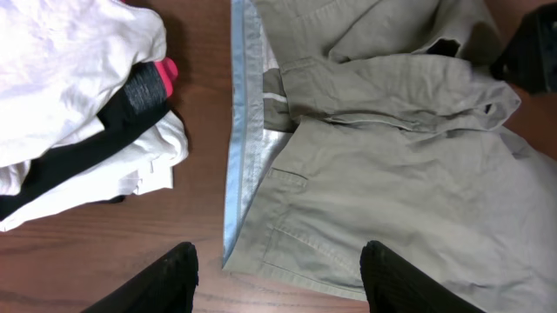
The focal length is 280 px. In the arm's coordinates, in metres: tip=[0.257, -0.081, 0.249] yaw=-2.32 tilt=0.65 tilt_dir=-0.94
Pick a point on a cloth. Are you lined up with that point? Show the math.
Cloth: pixel (401, 170)
Going straight down, the gripper lands at: (249, 220)
Offset right in the image ~ 0.204 m
Offset up in the image ~ 0.067 m
Image right, in the arm's axes = (cos(yaw), sin(yaw)) = (cos(-2.32), sin(-2.32)) = (-0.681, -0.732)
Image up, in the arm's axes = (-sin(yaw), cos(yaw)) = (0.732, -0.681)
Move = offset right * image right + offset up * image up = 0.204 * (-0.681, -0.732) + 0.067 * (0.732, -0.681) = (-0.090, -0.195) m
Target = tip + move = (0.257, -0.081) + (-0.090, -0.195) = (0.167, -0.276) m
Length of the move = sqrt((-0.090)**2 + (-0.195)**2) = 0.215 m
Lined up (within 0.02 m)? 0.215 >= 0.02, so no
